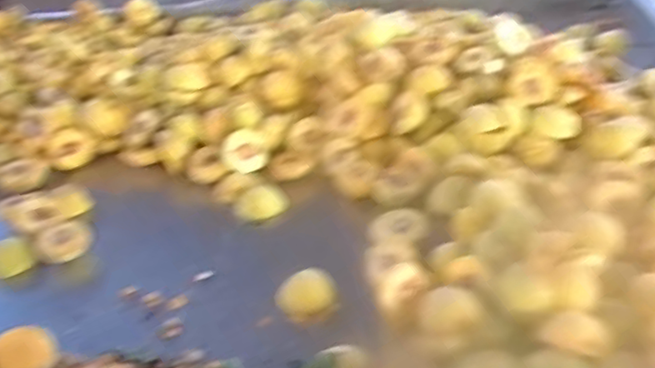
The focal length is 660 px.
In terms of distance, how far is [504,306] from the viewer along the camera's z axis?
66.3 centimetres

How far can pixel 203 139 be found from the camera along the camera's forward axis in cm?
96.4

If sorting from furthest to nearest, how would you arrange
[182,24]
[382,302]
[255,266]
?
[182,24], [255,266], [382,302]

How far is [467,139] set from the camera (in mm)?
892

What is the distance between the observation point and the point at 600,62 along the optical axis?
1077mm

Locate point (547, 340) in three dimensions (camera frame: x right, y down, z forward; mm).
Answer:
(210, 150, 633)

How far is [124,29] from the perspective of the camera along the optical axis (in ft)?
4.589

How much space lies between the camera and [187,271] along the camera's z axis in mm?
793

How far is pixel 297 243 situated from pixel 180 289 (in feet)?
0.480

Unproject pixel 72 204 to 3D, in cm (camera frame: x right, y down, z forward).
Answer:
(-34.4, 2.7, 89.9)

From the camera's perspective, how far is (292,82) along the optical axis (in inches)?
41.90

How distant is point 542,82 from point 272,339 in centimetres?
51.3

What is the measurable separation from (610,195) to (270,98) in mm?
528

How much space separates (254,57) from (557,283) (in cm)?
63.4

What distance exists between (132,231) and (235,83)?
30.1 centimetres

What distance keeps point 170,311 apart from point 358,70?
0.470 meters

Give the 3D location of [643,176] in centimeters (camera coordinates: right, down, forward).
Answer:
(39.2, -0.9, 81.8)

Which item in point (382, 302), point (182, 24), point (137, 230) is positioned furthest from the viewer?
point (182, 24)

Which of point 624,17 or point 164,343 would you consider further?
point 624,17

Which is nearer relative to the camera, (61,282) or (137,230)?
(61,282)

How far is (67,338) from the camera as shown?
71.7 centimetres

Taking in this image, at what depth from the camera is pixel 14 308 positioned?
0.759 metres

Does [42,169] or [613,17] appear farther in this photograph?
[613,17]
